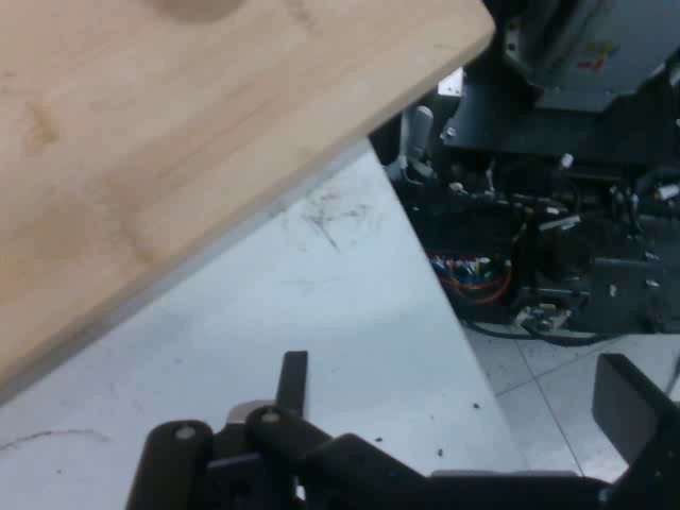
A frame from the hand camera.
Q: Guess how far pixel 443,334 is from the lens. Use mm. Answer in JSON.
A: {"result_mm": 276}
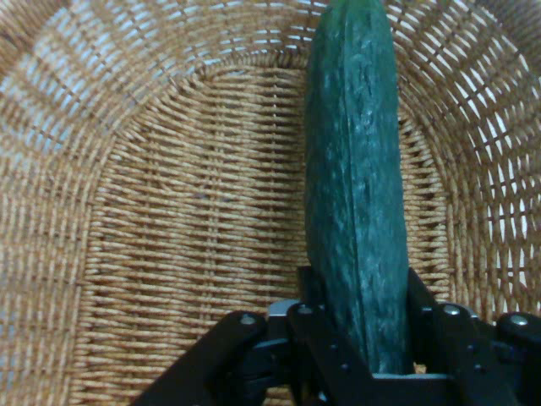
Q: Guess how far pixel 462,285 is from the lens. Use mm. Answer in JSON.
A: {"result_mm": 233}
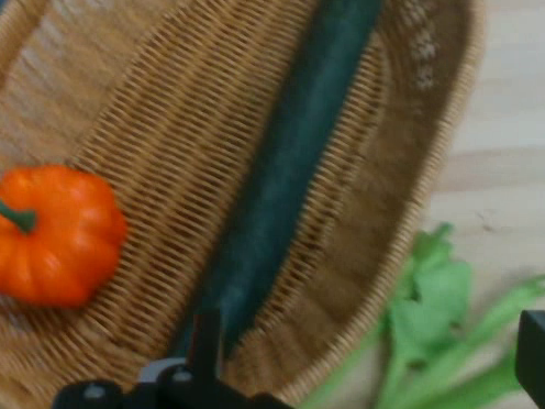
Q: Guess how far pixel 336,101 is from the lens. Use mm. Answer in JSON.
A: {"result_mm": 376}
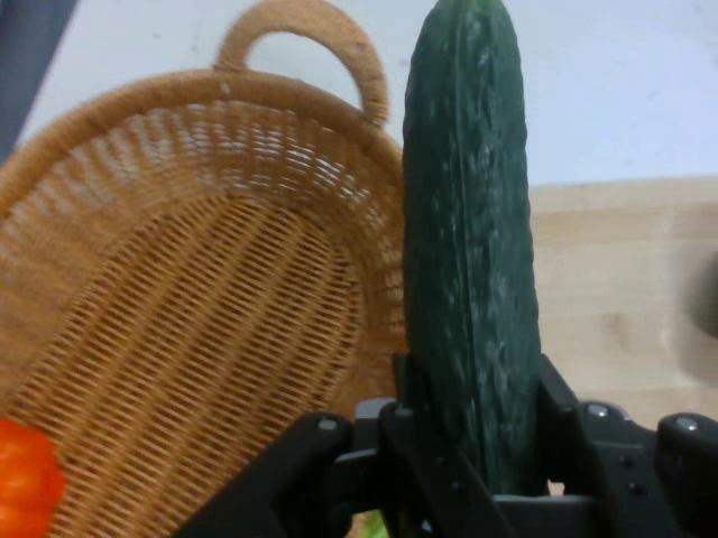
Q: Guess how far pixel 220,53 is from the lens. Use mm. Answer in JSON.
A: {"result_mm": 396}
